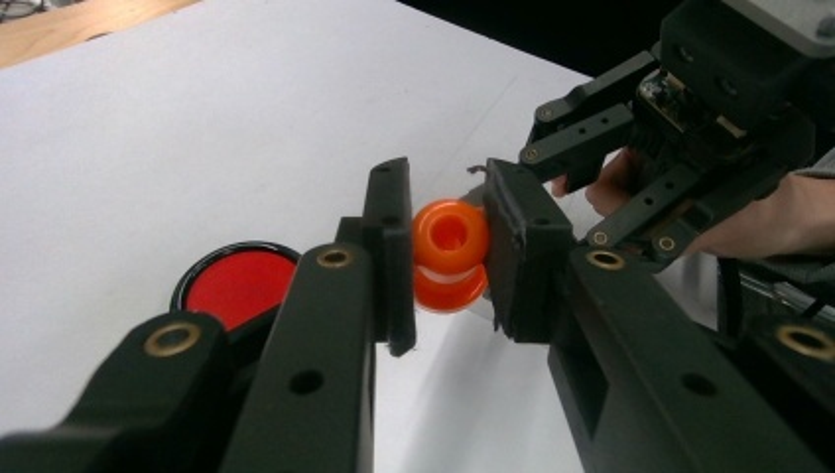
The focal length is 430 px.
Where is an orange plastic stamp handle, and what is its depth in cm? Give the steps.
Position in the image: (449, 235)
Edges: (449, 200), (449, 312)
Apparent size = 312 - 200 = 112 px
True size ≈ 2.8 cm
Distance from the camera = focal length * true size / apparent size = 430 * 2.8 / 112 = 10.8 cm
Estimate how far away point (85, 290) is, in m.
0.20
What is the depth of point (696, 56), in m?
0.15
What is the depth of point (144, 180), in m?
0.25
